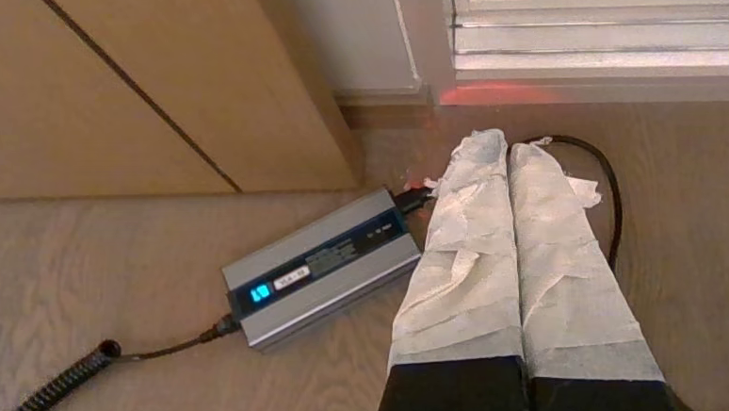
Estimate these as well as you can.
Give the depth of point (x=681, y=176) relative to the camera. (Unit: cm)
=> 73.3 centimetres.
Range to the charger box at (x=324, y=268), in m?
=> 0.735 metres.
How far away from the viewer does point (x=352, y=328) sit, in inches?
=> 29.7 inches.
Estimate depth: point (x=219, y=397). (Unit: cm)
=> 76.0 centimetres.
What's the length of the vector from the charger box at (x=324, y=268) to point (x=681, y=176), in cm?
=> 46.1 centimetres.
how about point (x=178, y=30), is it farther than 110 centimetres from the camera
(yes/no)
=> No.
